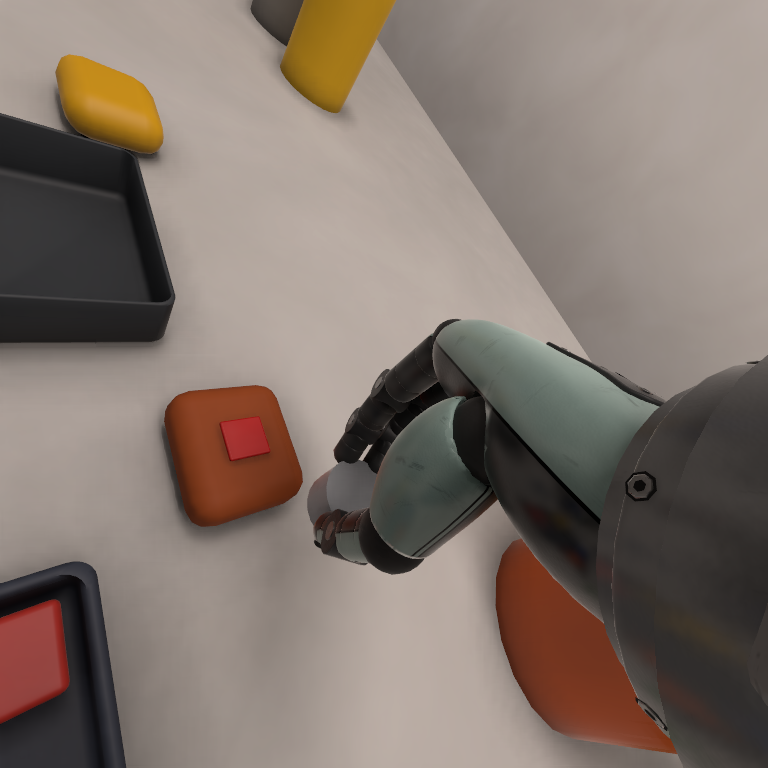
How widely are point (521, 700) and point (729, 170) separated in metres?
1.45

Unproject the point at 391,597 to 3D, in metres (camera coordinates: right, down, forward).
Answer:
(0.006, 0.158, 0.277)

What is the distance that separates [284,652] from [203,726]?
0.05 meters

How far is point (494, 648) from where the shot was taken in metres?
0.31

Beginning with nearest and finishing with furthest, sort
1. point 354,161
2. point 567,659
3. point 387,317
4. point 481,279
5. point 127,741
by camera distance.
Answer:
point 127,741 < point 567,659 < point 387,317 < point 354,161 < point 481,279

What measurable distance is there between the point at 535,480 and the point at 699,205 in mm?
1502

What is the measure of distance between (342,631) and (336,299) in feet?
1.01

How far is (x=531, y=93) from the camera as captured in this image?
1444mm

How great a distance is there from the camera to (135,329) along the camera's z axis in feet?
0.81

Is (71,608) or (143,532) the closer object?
(71,608)

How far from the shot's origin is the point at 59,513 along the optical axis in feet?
0.64

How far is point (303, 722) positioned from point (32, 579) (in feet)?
0.52

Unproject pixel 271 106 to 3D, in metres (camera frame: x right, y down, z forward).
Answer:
(-0.167, -0.411, 0.554)

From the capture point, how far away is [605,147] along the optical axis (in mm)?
1282

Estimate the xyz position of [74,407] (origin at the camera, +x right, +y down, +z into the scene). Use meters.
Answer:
(-0.183, 0.014, 0.222)

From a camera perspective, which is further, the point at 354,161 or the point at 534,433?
the point at 354,161

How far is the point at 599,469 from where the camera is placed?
0.06 meters

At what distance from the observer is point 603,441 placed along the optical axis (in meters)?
0.06

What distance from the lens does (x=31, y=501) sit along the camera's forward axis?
19.0 centimetres

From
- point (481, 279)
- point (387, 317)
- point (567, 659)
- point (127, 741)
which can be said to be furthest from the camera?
point (481, 279)

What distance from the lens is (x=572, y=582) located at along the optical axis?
63mm

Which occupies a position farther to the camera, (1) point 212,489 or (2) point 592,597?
(1) point 212,489

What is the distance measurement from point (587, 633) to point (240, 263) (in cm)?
41.5
